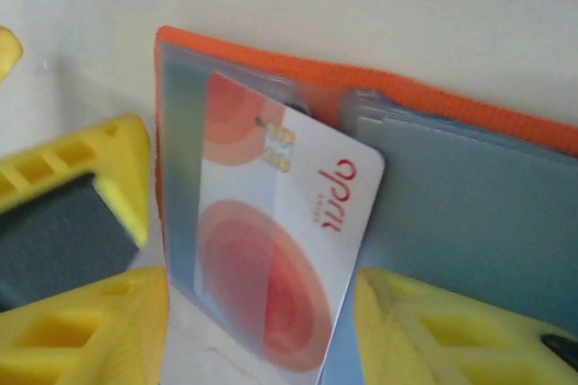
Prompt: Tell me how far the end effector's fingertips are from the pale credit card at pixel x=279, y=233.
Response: 2.9 cm

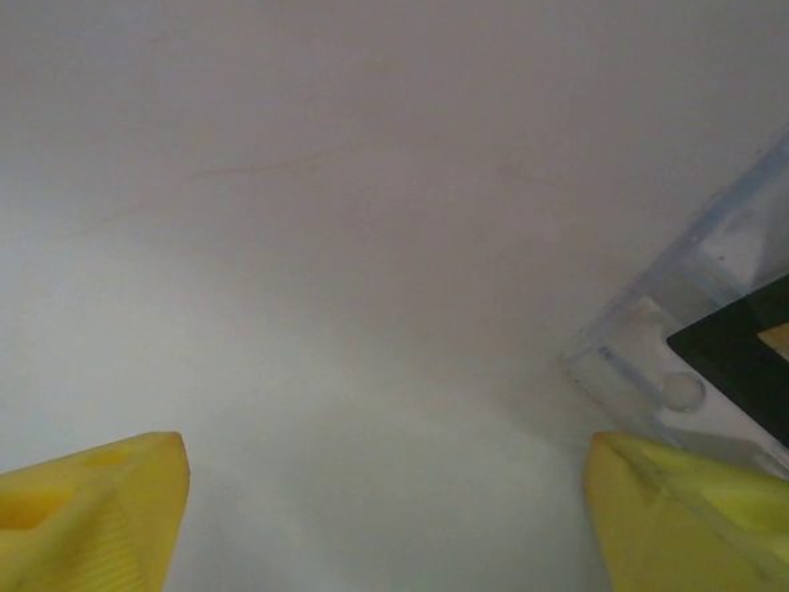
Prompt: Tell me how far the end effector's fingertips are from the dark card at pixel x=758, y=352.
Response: 6.2 cm

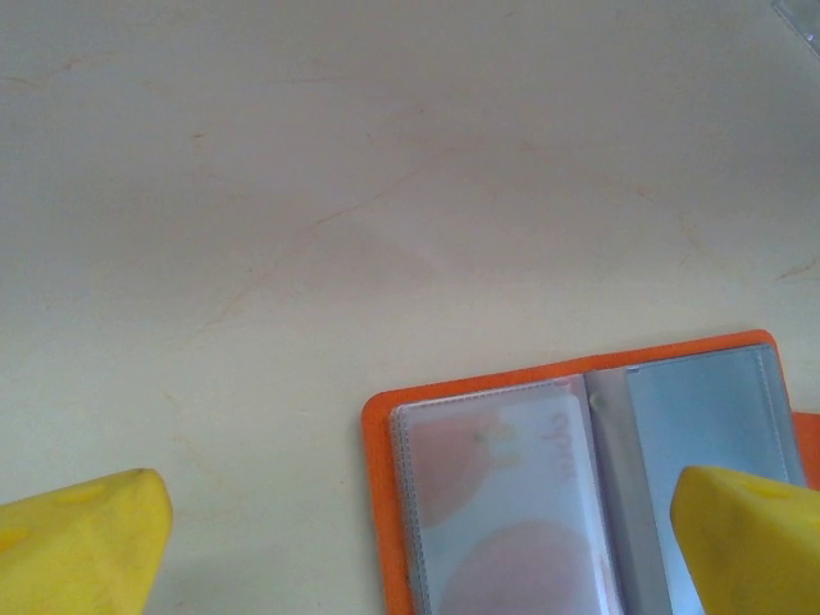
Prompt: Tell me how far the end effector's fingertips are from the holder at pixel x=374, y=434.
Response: 5.4 cm

